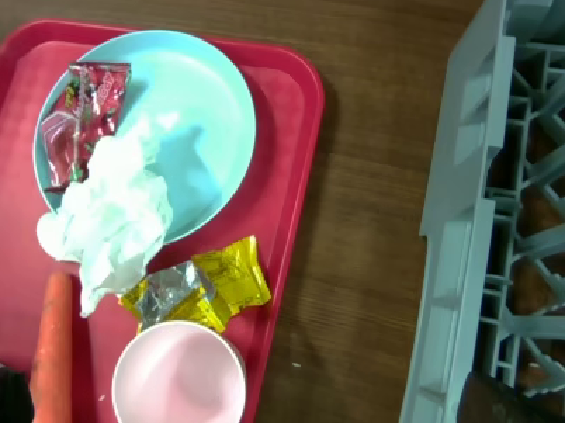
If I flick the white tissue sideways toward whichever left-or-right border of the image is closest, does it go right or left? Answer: Left
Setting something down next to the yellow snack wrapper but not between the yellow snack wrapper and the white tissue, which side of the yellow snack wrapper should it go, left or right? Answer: Right
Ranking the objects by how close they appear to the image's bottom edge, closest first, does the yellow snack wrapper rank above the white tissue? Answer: Yes
